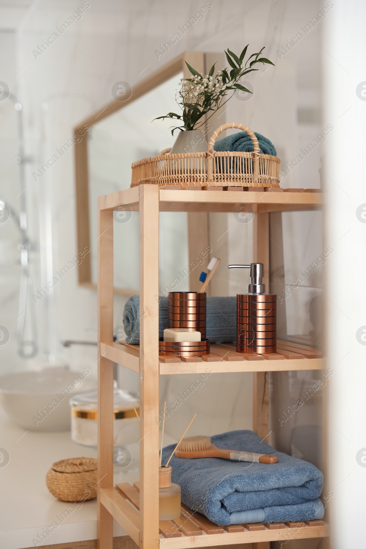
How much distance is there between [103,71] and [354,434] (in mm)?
1414

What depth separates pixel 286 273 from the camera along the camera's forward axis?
121 centimetres

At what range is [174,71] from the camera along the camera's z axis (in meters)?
1.64

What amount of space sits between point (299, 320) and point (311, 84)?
1.56 feet

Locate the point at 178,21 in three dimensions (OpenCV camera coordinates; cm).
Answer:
(-1, -75, 163)

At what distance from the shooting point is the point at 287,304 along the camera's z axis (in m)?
1.19

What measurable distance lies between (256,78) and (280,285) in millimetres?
509

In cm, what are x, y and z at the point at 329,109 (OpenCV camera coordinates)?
(23, -26, 89)

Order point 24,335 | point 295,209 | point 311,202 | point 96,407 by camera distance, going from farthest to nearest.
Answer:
point 24,335 > point 96,407 > point 295,209 > point 311,202

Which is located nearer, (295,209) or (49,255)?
(295,209)

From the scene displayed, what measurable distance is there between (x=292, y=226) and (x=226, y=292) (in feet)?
1.27

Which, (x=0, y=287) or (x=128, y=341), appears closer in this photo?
(x=128, y=341)

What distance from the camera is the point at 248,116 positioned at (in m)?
1.37

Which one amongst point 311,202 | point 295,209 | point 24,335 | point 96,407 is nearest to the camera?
point 311,202

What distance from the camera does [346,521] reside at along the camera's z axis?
0.86 m

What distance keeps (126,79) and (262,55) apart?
0.63 metres

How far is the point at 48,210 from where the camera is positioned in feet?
6.36

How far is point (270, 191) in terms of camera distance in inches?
37.5

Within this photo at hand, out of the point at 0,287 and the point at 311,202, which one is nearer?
the point at 311,202

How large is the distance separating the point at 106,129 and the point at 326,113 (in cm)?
111

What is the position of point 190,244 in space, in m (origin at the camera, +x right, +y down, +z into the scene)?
(0.02, -0.09, 1.68)

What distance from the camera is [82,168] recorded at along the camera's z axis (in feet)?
6.23

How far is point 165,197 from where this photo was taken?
905 mm
